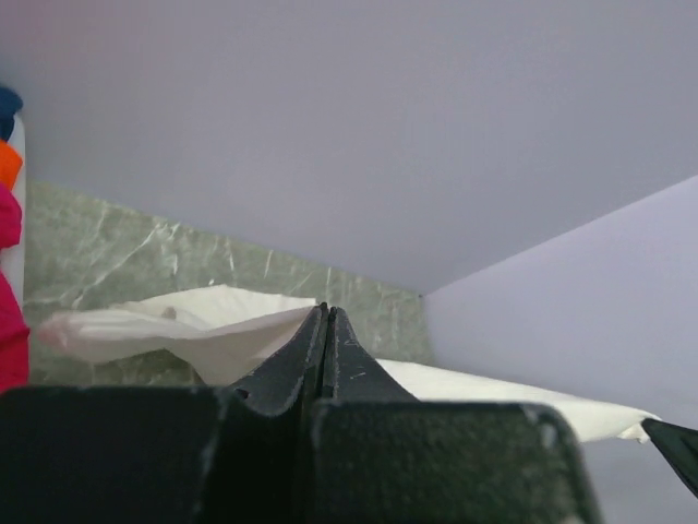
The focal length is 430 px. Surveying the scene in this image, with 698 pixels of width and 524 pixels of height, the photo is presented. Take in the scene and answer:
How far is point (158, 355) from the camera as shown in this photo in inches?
21.58

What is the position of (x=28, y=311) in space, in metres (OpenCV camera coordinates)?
(-0.349, 0.051, 0.462)

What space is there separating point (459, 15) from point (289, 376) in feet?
1.50

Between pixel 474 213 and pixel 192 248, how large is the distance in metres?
0.50

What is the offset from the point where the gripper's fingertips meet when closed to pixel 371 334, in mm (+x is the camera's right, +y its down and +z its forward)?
(56, 128, 745)

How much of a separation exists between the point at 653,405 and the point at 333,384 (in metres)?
0.91

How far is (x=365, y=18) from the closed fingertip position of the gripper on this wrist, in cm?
37.3

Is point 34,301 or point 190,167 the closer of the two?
point 34,301

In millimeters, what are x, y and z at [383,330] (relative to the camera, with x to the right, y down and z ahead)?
(78, 142, 933)

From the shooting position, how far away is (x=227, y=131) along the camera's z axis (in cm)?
51.8

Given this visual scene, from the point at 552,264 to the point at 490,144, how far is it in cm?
42.9

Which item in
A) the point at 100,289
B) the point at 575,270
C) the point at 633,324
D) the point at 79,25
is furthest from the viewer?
the point at 575,270

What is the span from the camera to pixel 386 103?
20.51 inches

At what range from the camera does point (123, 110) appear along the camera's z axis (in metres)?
0.47

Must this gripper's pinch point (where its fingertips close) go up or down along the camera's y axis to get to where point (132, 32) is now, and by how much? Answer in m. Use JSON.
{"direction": "up", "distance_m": 0.233}

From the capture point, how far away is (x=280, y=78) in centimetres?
46.3

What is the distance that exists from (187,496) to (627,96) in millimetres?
709

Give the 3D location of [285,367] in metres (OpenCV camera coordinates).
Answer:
(-0.013, 0.022, 0.091)

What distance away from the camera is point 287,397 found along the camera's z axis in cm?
7.2

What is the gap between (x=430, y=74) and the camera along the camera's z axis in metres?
0.49

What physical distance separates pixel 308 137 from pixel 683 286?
72.5cm

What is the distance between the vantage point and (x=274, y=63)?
446mm

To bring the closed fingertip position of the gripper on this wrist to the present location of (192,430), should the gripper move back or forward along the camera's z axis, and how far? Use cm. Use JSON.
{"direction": "back", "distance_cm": 11.7}

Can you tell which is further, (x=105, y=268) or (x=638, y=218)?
(x=638, y=218)

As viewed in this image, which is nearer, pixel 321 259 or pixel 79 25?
pixel 79 25

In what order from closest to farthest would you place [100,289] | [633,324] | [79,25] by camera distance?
1. [79,25]
2. [100,289]
3. [633,324]

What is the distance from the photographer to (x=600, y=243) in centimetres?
87.4
